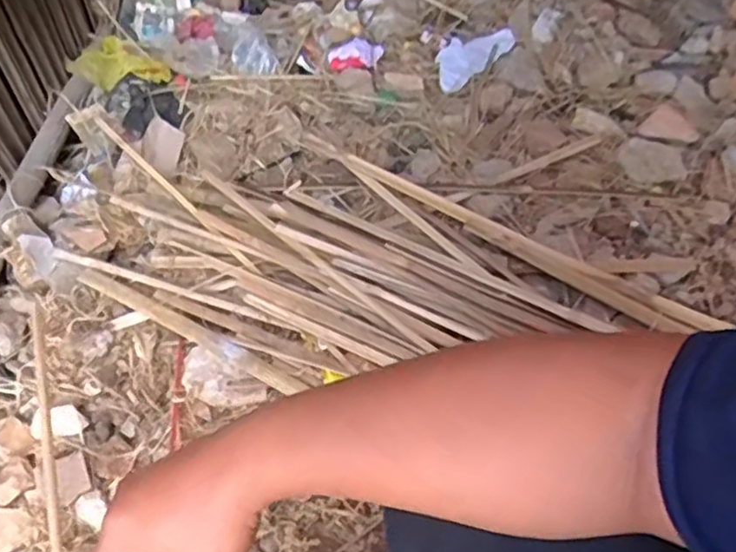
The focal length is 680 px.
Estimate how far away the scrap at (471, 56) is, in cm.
126.3
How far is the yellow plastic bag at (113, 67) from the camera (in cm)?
126.1
